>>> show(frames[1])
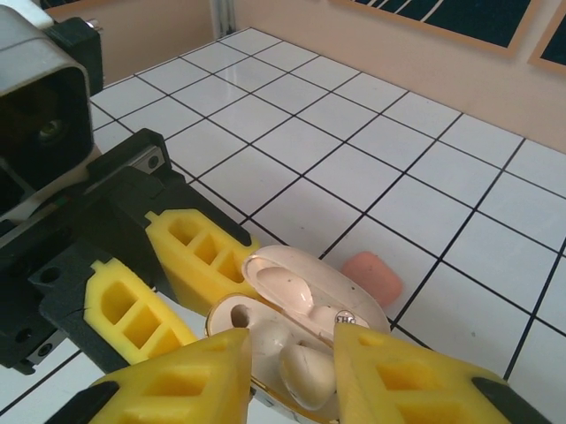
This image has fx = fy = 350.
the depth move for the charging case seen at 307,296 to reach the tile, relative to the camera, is farther
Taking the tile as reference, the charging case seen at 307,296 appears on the left side in the photo.
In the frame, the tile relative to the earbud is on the right.
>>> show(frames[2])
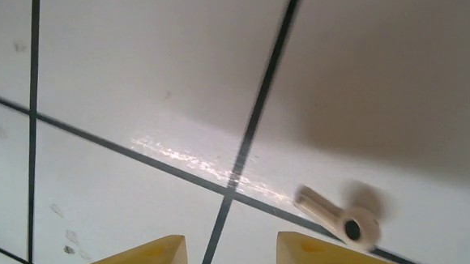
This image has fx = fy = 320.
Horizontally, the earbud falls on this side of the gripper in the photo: right
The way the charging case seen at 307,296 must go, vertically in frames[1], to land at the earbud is down.
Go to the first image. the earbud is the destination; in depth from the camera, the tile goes closer
